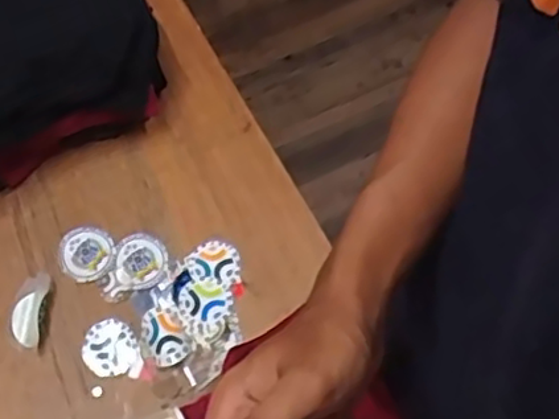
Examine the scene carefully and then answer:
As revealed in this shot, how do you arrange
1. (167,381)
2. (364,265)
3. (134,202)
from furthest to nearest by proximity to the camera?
(134,202) → (167,381) → (364,265)

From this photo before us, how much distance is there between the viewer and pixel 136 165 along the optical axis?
841mm

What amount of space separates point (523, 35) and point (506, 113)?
0.040 metres

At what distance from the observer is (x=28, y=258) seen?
78.7 centimetres

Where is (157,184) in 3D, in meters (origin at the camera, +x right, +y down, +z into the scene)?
(-0.138, -0.028, 0.831)

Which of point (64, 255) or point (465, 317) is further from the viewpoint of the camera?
point (64, 255)

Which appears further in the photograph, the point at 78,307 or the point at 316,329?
the point at 78,307

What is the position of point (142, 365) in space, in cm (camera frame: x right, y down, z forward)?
(-13.7, 15.3, 74.2)

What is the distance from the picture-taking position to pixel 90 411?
73.0 centimetres

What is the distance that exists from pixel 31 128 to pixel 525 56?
1.792 feet

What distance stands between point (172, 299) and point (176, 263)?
0.040 m

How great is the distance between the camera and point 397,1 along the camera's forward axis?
1942mm

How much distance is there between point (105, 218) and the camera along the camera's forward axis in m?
0.809

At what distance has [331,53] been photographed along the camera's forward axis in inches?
73.56

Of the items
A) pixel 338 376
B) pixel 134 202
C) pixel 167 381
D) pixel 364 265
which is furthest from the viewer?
pixel 134 202

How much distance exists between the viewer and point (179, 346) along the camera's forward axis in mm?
736

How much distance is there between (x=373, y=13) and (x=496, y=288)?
1.618 meters

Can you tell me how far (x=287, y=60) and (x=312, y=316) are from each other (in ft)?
4.994

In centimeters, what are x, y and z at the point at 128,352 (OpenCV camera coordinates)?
(-15.2, 14.2, 75.1)

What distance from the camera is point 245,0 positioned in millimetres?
1945

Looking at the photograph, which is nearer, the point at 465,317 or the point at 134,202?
the point at 465,317

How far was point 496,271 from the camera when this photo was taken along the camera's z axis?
16.10 inches

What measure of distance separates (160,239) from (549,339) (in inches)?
19.07
